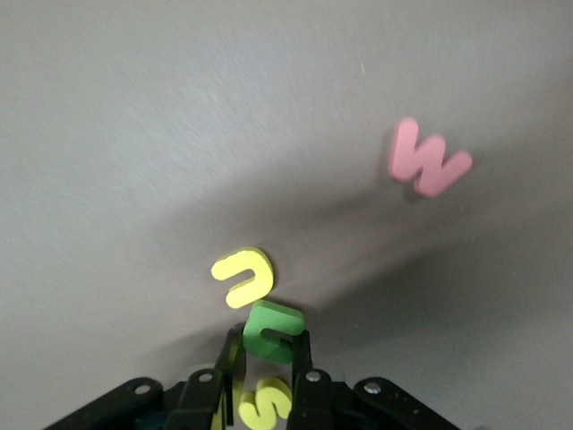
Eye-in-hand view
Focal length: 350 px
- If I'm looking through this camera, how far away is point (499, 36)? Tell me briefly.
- The camera is separated from point (499, 36) by 0.15 metres.
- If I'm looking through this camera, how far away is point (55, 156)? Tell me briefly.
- The camera is separated from point (55, 156) by 0.15 metres.
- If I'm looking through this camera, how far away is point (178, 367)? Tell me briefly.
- The camera is separated from point (178, 367) by 0.17 metres.
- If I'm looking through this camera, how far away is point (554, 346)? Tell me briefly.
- The camera is separated from point (554, 346) by 0.17 metres.
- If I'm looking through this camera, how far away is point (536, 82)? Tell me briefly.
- The camera is separated from point (536, 82) by 0.15 metres.
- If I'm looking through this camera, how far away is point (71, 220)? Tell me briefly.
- The camera is separated from point (71, 220) by 0.16 metres.
